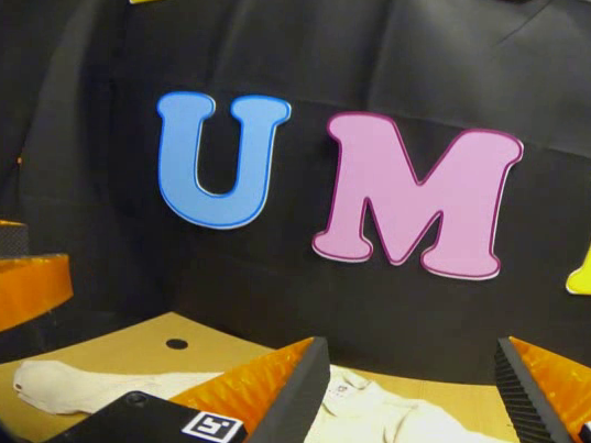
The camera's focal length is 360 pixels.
Please give distance of pixel (x=110, y=217) from pixel (x=244, y=341). Measure in inches. No need to be exact.
About 20 in.
camera to pixel (x=554, y=6) longer than camera to pixel (x=110, y=217)? (Y/N)
N
Can you tell how far pixel (x=340, y=172) is from the camera? Measure in inches. No need to be exact.
The camera is 26 in from pixel (x=340, y=172).
Estimate the distance between the camera and pixel (x=317, y=317). Measure in inches. No need to be exact.
30 in.
Could you estimate how much farther pixel (x=244, y=341) is from the camera than pixel (x=201, y=363)? Measure in inches. No need to be exact.
About 5 in.
